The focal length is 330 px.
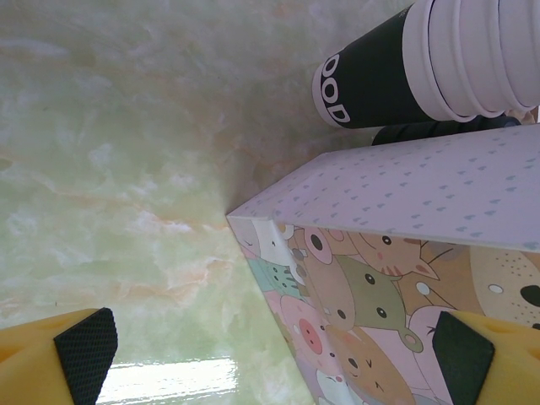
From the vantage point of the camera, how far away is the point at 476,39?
6.76 inches

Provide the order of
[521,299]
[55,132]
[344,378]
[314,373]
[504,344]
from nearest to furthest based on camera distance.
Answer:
1. [504,344]
2. [521,299]
3. [55,132]
4. [344,378]
5. [314,373]

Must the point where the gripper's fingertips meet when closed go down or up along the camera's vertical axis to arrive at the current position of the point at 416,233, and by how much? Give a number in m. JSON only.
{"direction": "up", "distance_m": 0.018}

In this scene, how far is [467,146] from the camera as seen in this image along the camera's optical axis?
0.556 ft

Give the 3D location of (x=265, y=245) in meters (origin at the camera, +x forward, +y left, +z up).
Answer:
(0.212, 0.003, -0.028)

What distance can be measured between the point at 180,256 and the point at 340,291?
10.6 centimetres

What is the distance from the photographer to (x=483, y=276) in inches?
4.26

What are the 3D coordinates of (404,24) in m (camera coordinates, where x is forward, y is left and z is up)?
(0.205, -0.084, 0.111)

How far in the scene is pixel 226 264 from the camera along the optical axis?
0.239 m

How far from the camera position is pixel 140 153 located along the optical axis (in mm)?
203

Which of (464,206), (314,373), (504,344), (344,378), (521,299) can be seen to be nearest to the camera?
(504,344)

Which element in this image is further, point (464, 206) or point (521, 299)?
point (464, 206)

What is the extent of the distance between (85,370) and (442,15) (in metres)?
0.229

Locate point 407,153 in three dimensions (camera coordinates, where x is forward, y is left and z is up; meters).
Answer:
(0.195, -0.081, 0.028)

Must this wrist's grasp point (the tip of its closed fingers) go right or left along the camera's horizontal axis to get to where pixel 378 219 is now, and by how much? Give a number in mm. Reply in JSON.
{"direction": "right", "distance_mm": 45}

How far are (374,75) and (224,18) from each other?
0.374ft

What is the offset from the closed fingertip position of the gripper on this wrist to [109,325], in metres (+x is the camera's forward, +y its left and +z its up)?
(-0.004, 0.046, -0.004)

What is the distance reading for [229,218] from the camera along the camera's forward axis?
0.767 ft

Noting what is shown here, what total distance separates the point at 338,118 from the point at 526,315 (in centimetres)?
20.6

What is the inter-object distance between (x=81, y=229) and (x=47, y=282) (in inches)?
1.24

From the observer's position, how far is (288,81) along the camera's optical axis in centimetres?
27.1

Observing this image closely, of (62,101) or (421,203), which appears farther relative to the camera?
(62,101)

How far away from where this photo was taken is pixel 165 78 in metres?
0.212

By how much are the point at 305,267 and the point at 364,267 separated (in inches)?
1.75

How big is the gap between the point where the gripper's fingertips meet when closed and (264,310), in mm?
172

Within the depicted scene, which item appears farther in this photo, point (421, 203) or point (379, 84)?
point (379, 84)

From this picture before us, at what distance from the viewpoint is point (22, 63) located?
16.9cm
